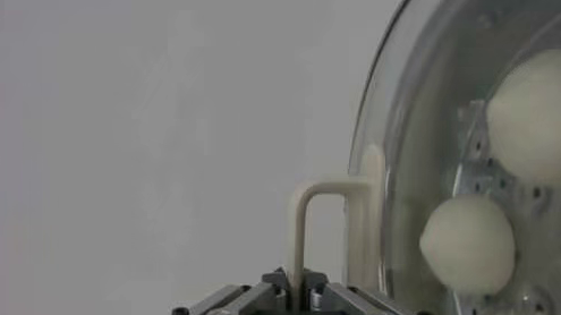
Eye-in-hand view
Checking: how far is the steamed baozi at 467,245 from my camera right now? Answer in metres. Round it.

0.27 m

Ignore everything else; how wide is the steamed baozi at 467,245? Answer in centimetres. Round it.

7 cm

